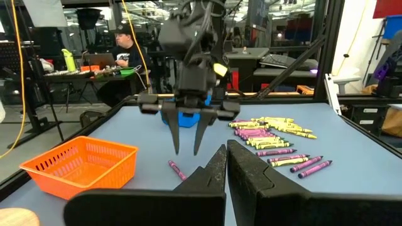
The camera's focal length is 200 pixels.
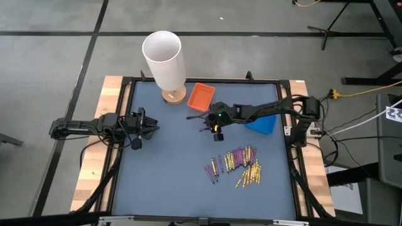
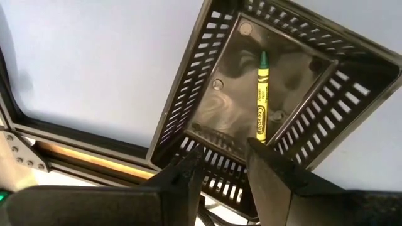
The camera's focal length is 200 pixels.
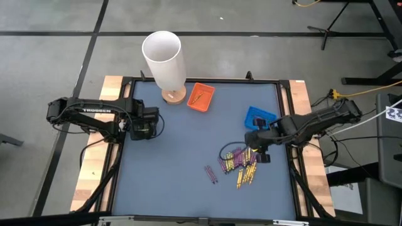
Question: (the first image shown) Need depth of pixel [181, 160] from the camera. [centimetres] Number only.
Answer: 42.2

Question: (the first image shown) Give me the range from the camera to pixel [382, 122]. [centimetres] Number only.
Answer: 72.1

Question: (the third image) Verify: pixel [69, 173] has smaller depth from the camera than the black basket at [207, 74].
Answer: no

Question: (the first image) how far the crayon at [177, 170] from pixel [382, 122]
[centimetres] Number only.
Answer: 77.4

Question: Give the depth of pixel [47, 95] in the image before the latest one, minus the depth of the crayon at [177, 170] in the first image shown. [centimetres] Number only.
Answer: -12.5

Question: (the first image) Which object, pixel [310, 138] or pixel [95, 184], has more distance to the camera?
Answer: pixel [310, 138]

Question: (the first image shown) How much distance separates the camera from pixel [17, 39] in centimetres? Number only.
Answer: 173.4

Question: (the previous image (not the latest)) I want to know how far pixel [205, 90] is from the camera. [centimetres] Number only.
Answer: 19.7

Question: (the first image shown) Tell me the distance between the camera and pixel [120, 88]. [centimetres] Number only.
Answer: 221.6

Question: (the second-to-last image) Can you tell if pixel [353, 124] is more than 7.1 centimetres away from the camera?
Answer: yes

